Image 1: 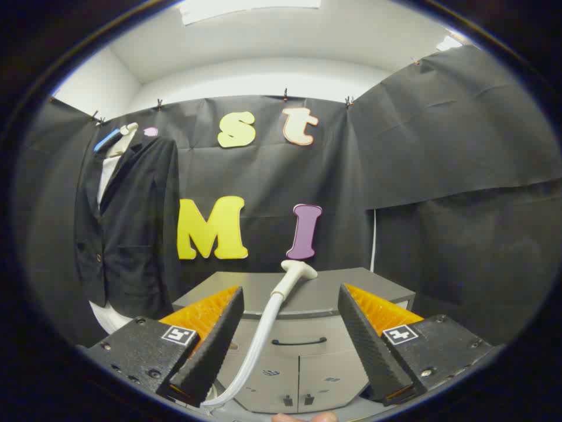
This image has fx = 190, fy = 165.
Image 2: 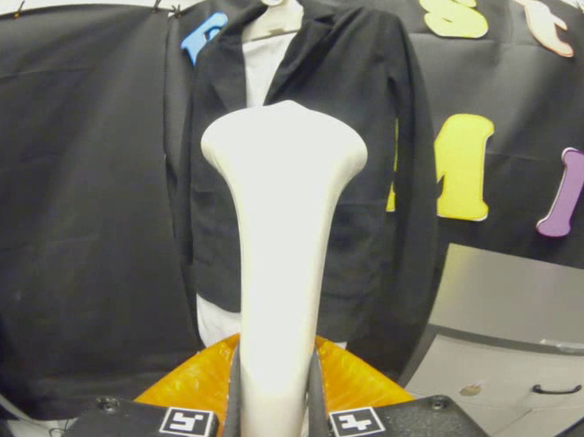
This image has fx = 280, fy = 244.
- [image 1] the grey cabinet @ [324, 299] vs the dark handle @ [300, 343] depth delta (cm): 7
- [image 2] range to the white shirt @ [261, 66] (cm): 41
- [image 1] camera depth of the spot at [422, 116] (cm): 47
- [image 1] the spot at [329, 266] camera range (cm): 87
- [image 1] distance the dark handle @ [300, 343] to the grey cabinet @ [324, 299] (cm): 13
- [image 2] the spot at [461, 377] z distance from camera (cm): 25
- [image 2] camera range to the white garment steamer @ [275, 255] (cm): 13
